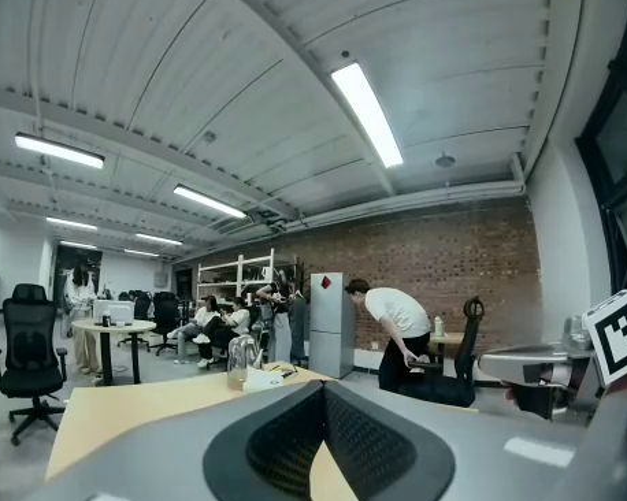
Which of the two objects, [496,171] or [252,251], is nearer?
[496,171]

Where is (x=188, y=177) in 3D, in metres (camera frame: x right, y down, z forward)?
(-1.797, -1.103, 2.736)

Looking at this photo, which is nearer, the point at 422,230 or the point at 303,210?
the point at 422,230

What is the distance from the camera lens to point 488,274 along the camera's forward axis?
2.142 meters

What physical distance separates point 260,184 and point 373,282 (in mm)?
2246

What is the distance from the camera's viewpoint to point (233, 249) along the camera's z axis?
203.12 inches

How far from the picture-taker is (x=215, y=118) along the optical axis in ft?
6.047

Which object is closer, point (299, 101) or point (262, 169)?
point (299, 101)

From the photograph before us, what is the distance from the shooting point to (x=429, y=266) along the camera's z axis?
259.5cm

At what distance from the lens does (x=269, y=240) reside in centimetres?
446.3

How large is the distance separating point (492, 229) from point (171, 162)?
4.057 m

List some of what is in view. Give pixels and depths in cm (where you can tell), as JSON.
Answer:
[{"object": "kettle", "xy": [241, 353], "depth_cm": 72.2}, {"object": "bending person", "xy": [397, 329]}]

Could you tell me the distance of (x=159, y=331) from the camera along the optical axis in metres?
2.957

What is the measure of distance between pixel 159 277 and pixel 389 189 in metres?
6.124

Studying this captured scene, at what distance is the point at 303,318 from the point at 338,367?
35.18 inches

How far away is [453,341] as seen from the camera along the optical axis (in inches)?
65.01

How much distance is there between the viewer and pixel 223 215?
161.58 inches

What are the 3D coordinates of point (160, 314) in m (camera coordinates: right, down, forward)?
(-2.804, 1.066, 3.166)
